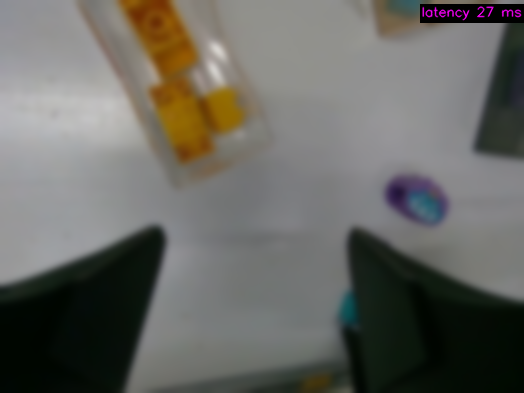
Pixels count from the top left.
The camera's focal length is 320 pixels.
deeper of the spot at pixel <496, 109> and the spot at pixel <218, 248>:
spot at pixel <496, 109>
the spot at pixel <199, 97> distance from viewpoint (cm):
26.3
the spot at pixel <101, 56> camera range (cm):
24.5
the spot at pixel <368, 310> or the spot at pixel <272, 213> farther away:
spot at pixel <272, 213>
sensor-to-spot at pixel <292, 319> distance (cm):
35.6
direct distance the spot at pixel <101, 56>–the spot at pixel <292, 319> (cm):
31.0
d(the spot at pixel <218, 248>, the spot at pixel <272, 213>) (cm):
6.3
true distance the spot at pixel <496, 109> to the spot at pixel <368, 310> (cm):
37.7
